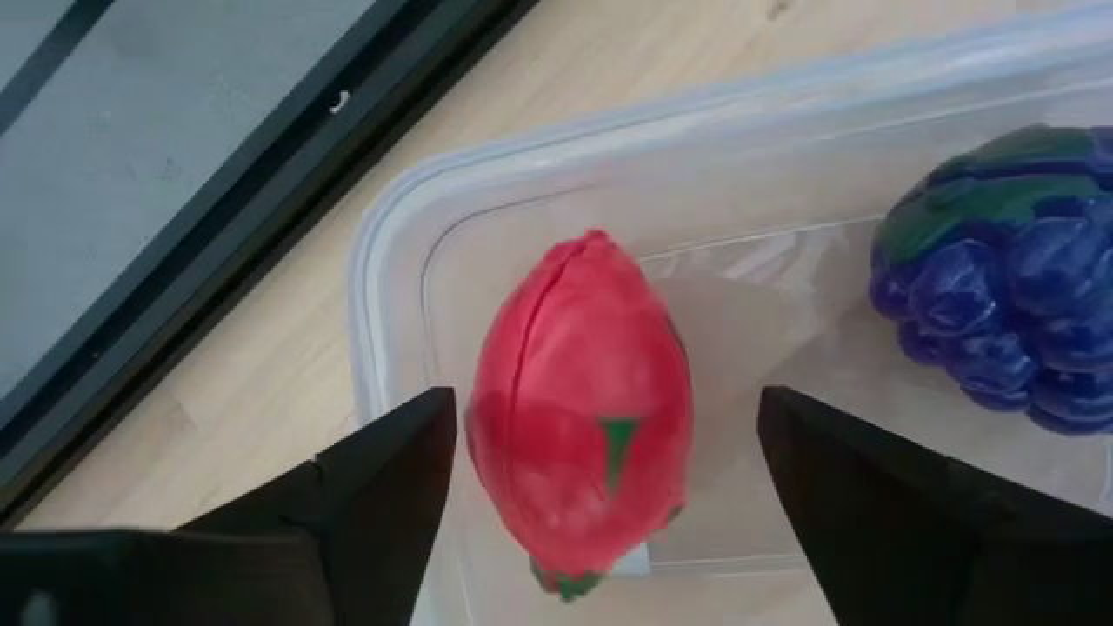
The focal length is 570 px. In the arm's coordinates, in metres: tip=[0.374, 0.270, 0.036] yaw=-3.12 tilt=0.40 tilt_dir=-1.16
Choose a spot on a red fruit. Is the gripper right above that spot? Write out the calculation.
Red fruit: at (583, 409)
Where the gripper would land: (613, 416)
Offset right in the picture ≈ -0.004 m
Offset up in the picture ≈ 0.003 m
Picture right, in the arm's axes = (cos(yaw), sin(yaw)) = (cos(-3.12), sin(-3.12)) = (-1.000, -0.022)
Picture up, in the arm's axes = (-sin(yaw), cos(yaw)) = (0.022, -1.000)
Move = offset right · picture right + offset up · picture up = -0.004 · (-1.000, -0.022) + 0.003 · (0.022, -1.000) = (0.004, -0.003) m
Goal = tip + move = (0.374, 0.270) + (0.004, -0.003) = (0.378, 0.267) m
Length of the move = √(0.004² + (-0.003)²) = 0.005 m
Lined up (within 0.02 m)? 0.005 < 0.02, so yes
